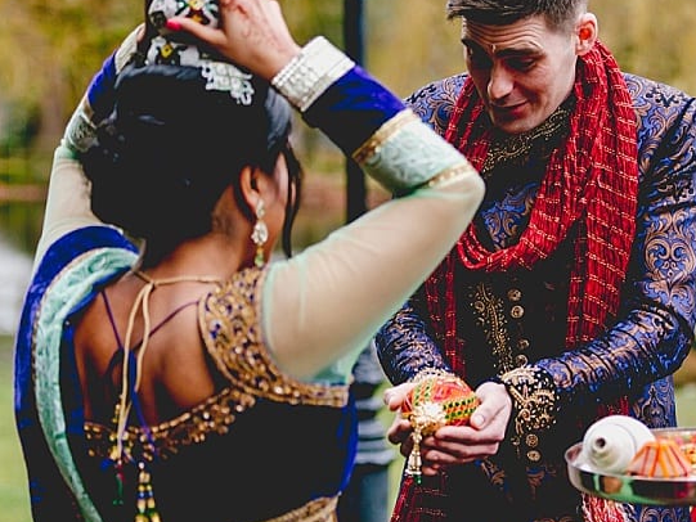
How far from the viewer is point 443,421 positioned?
2.72 m

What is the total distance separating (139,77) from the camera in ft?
7.08

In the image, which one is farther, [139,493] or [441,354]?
[441,354]

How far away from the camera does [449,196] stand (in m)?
2.10

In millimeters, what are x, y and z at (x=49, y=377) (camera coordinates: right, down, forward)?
(-420, 164, 2217)

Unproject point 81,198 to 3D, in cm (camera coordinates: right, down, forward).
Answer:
(-43, -10, 252)

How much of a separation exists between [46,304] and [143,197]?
245 millimetres

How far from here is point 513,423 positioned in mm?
2836

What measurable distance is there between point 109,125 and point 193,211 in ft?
0.55

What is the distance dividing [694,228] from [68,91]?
1603 cm

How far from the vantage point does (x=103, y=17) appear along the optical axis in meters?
16.3

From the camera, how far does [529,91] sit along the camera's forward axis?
2.92 metres

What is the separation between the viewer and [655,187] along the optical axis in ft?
9.60

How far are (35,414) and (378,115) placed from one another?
0.65m

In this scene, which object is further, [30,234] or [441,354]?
[30,234]

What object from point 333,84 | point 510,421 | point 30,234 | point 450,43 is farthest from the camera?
point 30,234

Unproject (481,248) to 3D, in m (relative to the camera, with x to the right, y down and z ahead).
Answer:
(0.26, -0.02, 2.96)

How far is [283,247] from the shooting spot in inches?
93.7

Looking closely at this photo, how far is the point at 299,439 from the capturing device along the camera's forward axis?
2150 mm

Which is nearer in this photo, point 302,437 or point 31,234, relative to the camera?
point 302,437

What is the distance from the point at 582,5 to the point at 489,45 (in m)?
0.20

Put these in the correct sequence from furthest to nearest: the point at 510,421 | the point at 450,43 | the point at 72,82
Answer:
the point at 450,43 > the point at 72,82 > the point at 510,421

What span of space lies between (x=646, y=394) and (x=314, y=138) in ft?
104
